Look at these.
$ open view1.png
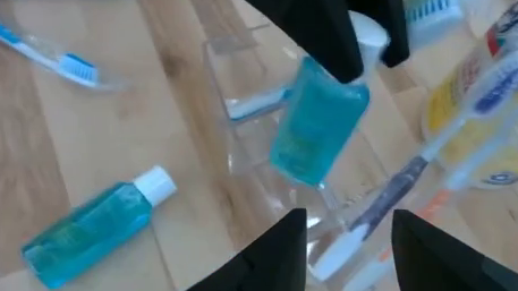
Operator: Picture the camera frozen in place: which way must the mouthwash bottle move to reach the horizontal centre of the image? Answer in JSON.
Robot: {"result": "right"}
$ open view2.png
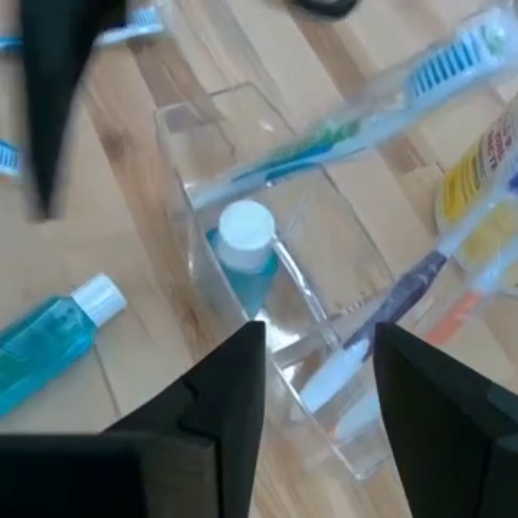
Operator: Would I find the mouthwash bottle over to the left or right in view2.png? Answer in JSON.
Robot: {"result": "left"}
